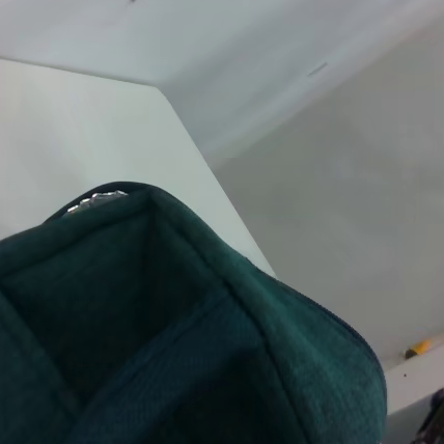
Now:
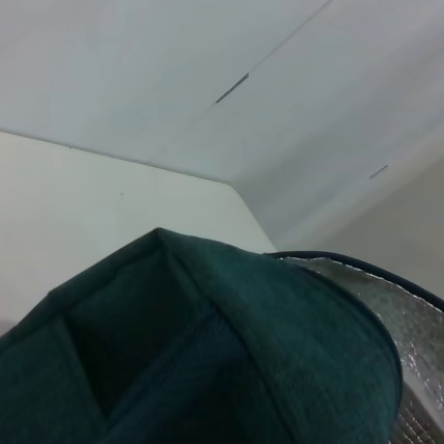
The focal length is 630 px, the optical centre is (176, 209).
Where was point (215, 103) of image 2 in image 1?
[130, 1]
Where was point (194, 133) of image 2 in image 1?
[109, 33]
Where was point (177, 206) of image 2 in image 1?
[90, 114]
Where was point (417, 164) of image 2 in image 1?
[354, 64]
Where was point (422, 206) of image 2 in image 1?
[356, 108]
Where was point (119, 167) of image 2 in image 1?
[23, 70]
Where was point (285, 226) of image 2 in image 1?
[217, 126]
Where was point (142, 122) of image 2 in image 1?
[46, 21]
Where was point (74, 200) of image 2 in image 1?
out of view
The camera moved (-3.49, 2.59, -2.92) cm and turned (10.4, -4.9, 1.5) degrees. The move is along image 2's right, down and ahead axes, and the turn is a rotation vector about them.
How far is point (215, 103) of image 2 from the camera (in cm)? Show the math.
Match in image 1: (130, 1)
Lens distortion: small
With the camera's turn undone = (130, 1) rotated by (-10.4, 4.9, -1.5) degrees = (181, 123)
Parallax in x = 181 - 215 = -34 px
Pixels from centre = 181 - 176 = 5 px
Depth = (focal length * move right - pixels from centre * move ahead) / parallax = (630 * (-3.49) - 5 * (-2.92)) / (-34) = (-2198.7 - (-14.6)) / (-34) = -2184.1 / (-34) = 64.2 cm
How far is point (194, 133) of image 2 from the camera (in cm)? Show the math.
Match in image 1: (109, 33)
Lens distortion: small
With the camera's turn undone = (109, 33) rotated by (-10.4, 4.9, -1.5) degrees = (162, 153)
Parallax in x = 162 - 194 = -32 px
Pixels from centre = 162 - 176 = -14 px
Depth = (focal length * move right - pixels from centre * move ahead) / parallax = (630 * (-3.49) - (-14) * (-2.92)) / (-32) = (-2198.7 - 40.88) / (-32) = -2239.58 / (-32) = 70.0 cm
